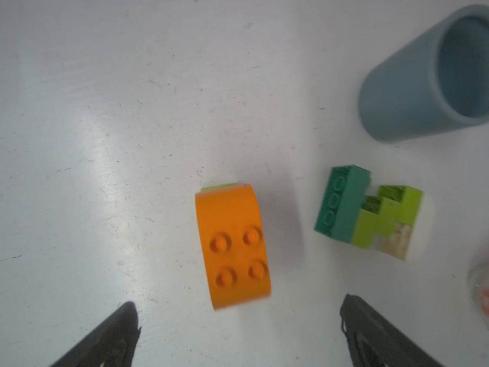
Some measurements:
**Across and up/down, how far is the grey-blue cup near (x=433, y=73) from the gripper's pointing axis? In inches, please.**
5.0 inches to the right / 3.6 inches up

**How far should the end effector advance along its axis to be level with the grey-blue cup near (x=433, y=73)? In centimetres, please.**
8.9 centimetres

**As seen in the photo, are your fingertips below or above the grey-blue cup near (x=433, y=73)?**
below

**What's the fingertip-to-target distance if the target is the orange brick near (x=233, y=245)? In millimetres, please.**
27 millimetres

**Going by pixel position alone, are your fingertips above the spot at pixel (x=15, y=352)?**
yes

